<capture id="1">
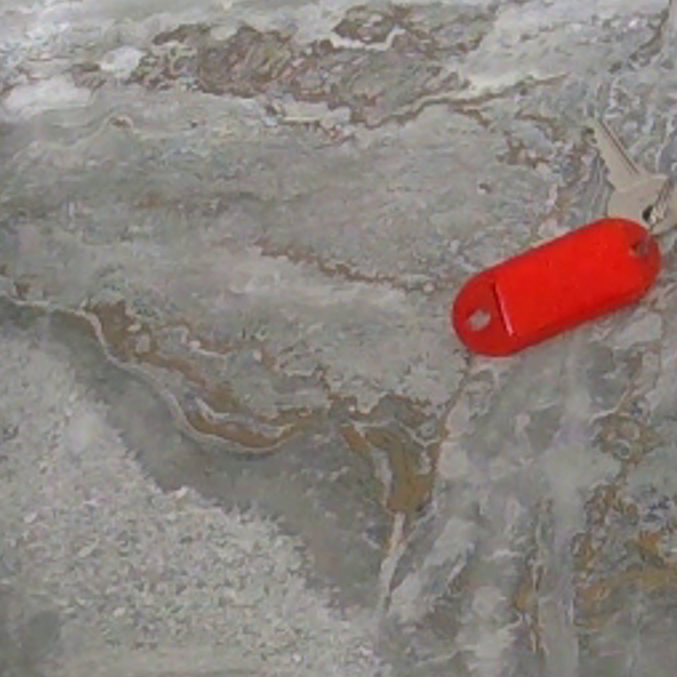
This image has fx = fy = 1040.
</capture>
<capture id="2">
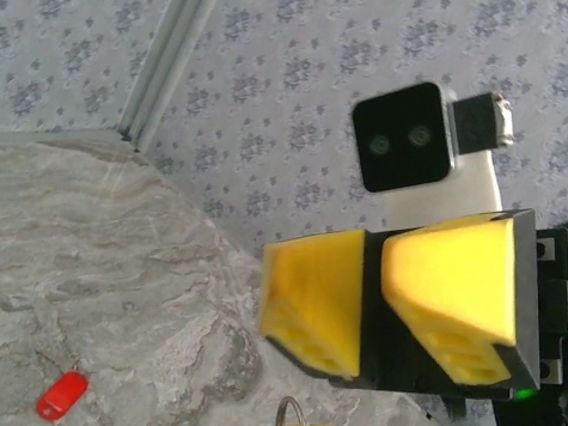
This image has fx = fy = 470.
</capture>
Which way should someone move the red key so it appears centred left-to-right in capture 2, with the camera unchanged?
Right.
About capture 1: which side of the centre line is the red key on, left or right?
Right.
